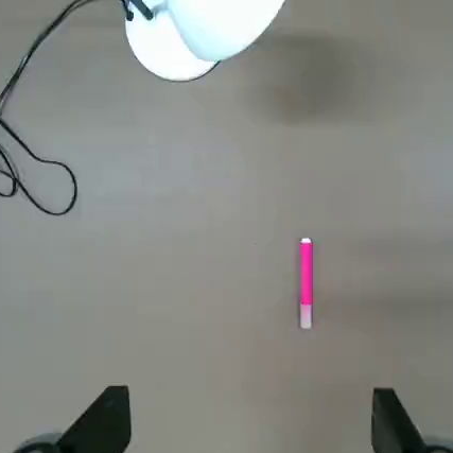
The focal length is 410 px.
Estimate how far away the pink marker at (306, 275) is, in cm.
61.0
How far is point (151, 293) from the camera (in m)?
0.613
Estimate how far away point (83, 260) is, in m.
0.607
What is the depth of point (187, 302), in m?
0.615
